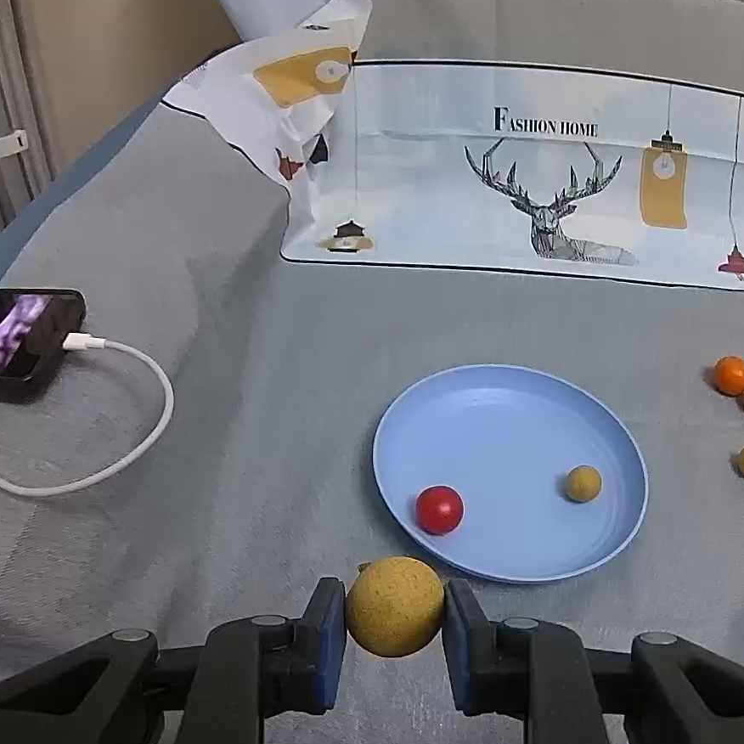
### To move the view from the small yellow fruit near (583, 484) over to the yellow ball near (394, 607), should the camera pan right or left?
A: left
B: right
A

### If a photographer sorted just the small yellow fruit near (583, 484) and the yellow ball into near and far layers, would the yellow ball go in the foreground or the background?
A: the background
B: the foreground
B

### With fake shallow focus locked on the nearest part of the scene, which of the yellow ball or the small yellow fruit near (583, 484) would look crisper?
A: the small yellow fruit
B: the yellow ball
B

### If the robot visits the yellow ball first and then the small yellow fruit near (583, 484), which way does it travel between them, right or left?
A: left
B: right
B

